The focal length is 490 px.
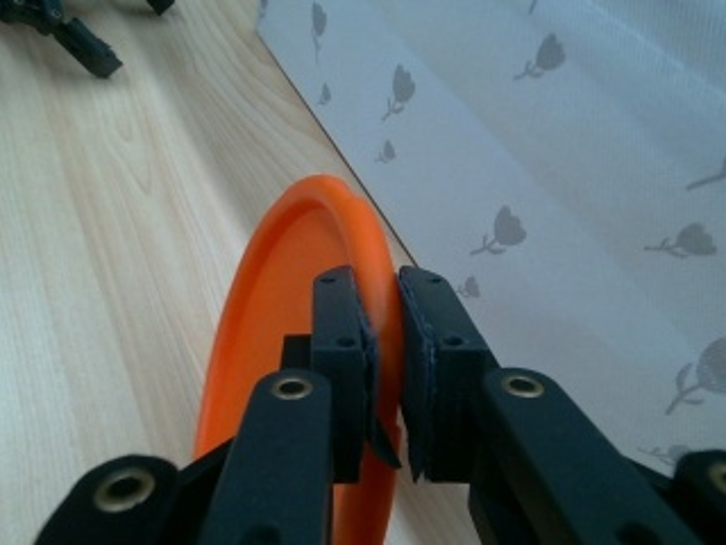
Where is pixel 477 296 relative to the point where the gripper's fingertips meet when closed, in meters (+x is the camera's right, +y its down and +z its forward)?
(0.057, 0.006, 0.149)

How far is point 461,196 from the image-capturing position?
0.816ft

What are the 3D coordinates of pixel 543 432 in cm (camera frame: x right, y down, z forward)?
(2.2, 2.0, 6.3)

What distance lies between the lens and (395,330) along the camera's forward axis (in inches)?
3.79

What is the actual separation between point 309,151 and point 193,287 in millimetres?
134

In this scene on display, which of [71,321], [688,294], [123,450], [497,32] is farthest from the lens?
[71,321]

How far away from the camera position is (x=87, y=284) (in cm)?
25.6

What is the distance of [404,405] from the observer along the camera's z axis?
9.1cm

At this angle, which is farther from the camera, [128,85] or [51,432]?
[128,85]

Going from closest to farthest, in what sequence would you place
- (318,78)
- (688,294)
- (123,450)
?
(688,294) → (123,450) → (318,78)

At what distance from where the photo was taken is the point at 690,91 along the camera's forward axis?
14.8cm

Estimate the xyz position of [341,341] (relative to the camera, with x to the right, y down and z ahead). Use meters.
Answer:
(-0.004, 0.012, 0.082)

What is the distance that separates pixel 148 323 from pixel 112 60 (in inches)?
7.94

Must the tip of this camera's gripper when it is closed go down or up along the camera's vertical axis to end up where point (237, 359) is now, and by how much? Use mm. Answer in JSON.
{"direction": "down", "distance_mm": 32}

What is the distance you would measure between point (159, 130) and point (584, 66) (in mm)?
268

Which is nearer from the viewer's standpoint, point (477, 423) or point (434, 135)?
point (477, 423)

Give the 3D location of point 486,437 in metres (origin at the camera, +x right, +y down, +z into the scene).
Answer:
(0.018, 0.024, 0.072)

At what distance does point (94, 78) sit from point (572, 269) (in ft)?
1.119

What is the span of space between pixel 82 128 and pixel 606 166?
0.310 meters

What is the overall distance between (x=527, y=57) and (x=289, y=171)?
182 millimetres

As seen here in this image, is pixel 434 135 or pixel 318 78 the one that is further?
pixel 318 78

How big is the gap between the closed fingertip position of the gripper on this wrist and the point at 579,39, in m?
0.124

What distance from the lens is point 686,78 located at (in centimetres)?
14.8

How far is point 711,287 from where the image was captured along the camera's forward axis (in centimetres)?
16.1

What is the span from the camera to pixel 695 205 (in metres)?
0.157

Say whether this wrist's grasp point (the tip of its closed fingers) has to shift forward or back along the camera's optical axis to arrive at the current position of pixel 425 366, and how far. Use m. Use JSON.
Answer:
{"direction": "back", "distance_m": 0.032}

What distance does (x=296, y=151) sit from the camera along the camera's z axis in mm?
343
